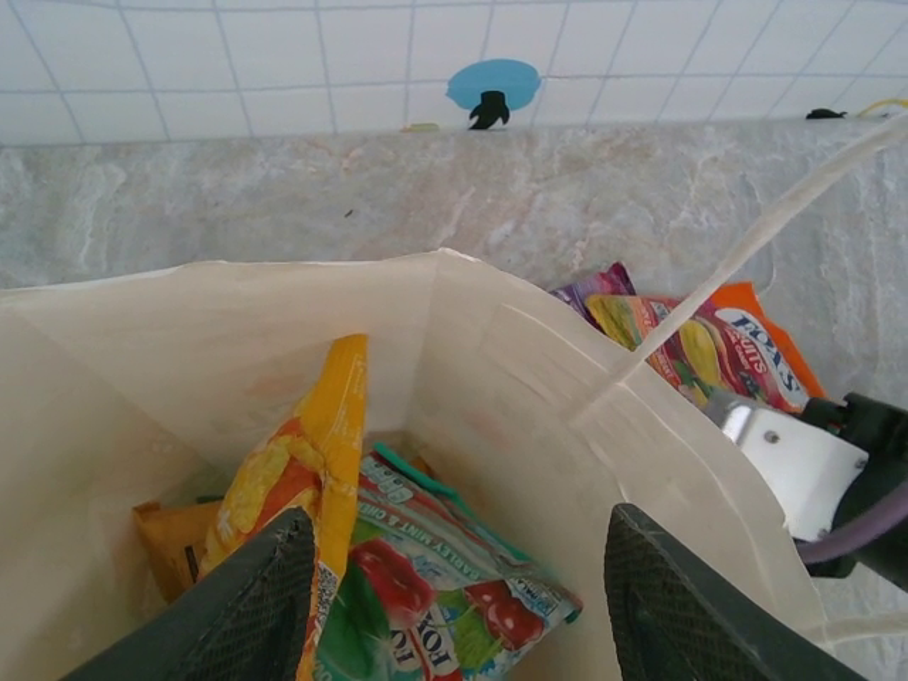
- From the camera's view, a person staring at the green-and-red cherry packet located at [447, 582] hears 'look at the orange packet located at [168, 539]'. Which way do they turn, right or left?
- Left.
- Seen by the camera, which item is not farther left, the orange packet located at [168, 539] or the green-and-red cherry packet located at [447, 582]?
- The green-and-red cherry packet.
